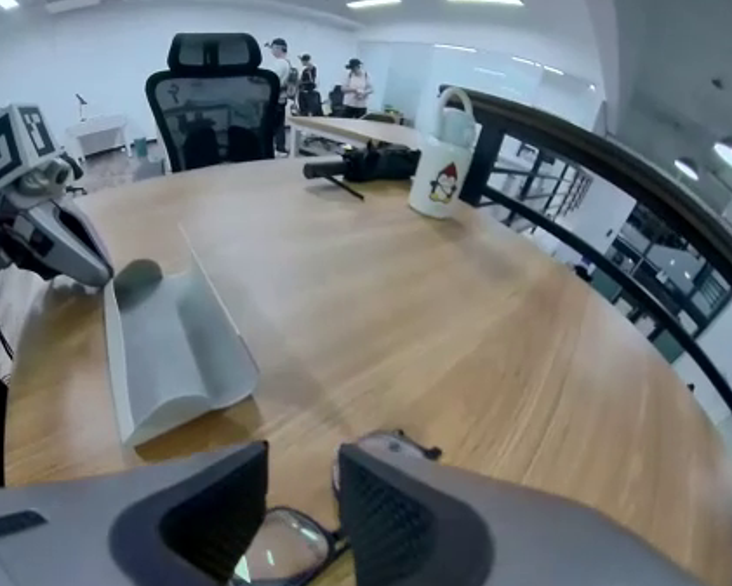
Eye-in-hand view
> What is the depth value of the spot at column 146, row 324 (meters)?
0.170 m
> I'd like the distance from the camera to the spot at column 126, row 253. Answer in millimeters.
231 mm
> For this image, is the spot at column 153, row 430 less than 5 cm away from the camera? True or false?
False
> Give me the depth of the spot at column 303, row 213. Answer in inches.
15.3 in
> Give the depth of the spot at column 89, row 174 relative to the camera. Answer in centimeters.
213.3 cm
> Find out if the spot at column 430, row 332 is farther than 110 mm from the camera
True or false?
True
